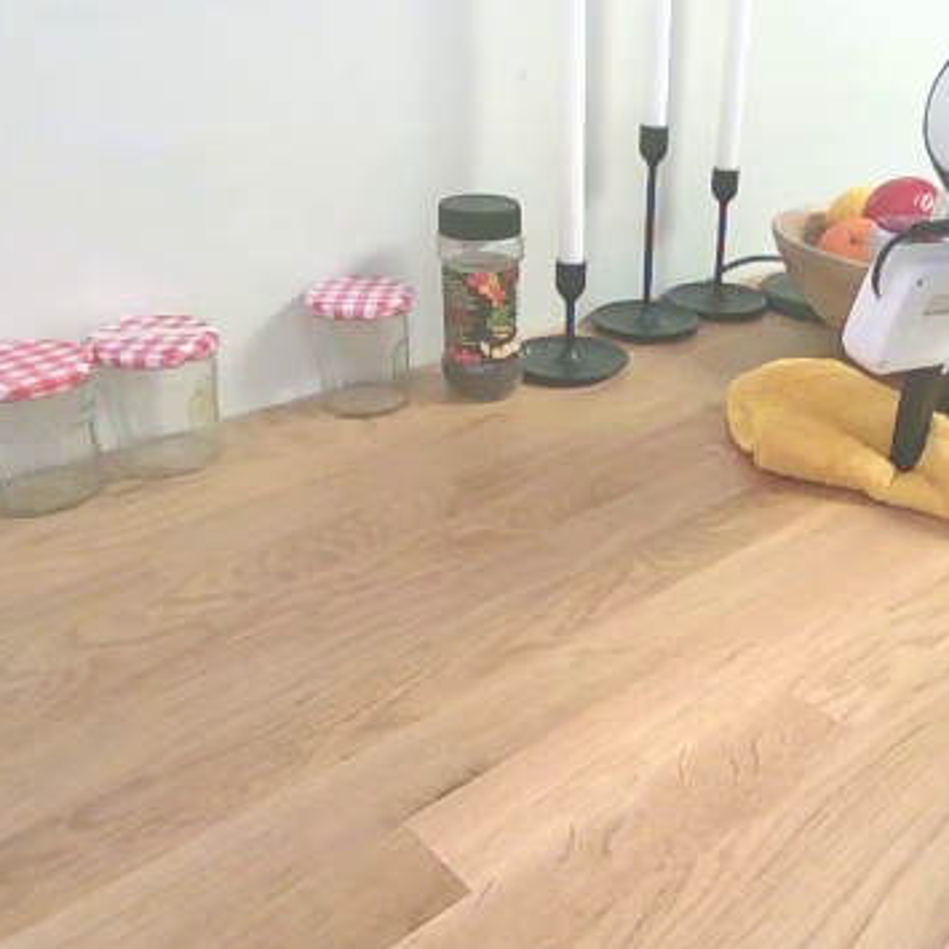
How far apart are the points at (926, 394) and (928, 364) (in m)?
0.024
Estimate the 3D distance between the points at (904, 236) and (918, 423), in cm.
15.9
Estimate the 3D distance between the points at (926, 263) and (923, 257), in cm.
0.5
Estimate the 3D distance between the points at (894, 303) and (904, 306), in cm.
0.8
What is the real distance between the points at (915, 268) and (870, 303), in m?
0.035
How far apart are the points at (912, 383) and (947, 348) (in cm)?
4.8
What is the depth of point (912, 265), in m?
0.629
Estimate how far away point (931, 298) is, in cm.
65.1
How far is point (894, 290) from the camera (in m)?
0.633
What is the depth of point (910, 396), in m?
0.732
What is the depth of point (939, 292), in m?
0.653
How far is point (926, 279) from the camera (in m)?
0.634
